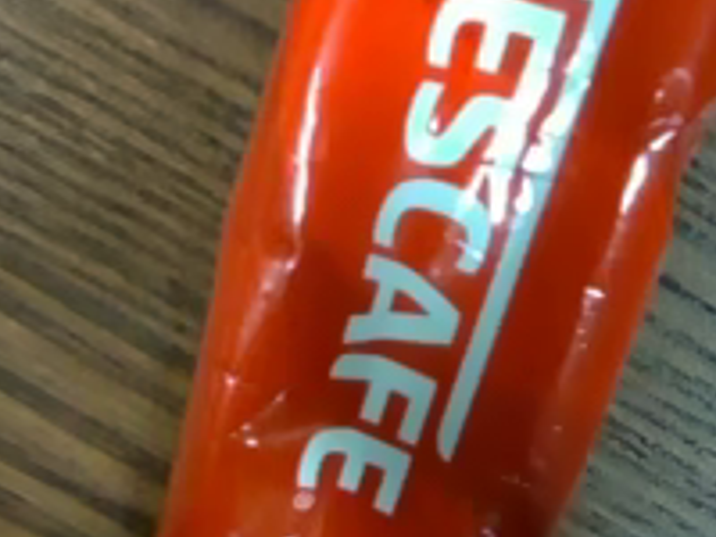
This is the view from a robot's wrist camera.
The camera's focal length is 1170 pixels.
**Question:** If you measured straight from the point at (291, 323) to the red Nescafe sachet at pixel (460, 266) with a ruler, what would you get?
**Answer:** I get 0.012 m.

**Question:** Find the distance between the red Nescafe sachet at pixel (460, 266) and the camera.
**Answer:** Roughly 0.077 m.

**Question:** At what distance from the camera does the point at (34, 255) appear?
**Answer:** Approximately 0.086 m.

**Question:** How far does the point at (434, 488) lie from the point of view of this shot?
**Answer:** Its depth is about 0.083 m.

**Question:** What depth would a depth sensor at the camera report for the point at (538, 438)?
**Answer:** I'd say 0.083 m.

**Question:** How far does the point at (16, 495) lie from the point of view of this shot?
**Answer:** Somewhere near 0.094 m.

